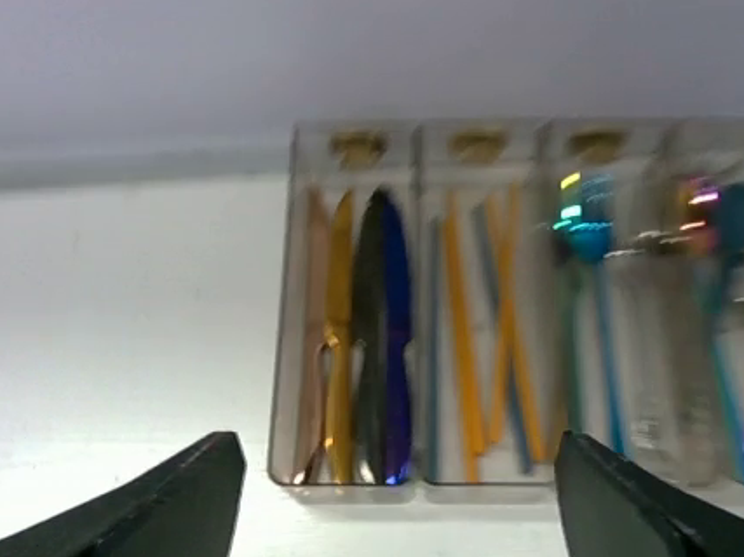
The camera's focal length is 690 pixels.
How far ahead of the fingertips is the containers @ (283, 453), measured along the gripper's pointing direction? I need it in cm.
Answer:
14.8 centimeters
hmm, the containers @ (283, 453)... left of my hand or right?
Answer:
left
